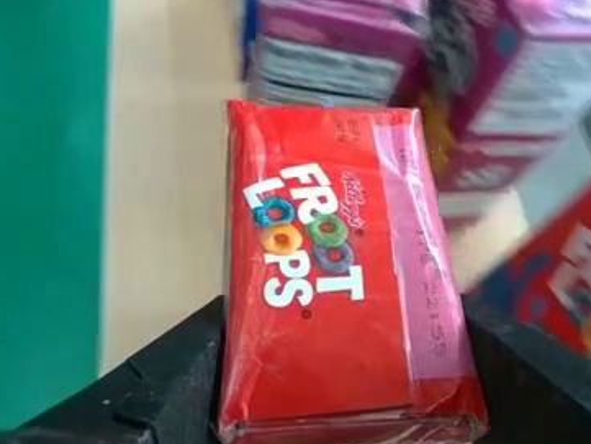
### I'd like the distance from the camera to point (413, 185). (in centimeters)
Around 10.7 centimeters

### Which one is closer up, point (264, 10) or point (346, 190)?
Point (346, 190)

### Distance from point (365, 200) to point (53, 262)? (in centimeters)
Around 31.7 centimeters

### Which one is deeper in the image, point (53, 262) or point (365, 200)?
Point (53, 262)

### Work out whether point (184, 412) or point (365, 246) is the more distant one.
Point (365, 246)

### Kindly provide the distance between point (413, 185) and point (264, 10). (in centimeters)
Around 6.0 centimeters

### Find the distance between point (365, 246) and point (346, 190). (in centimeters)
Around 1.2 centimeters

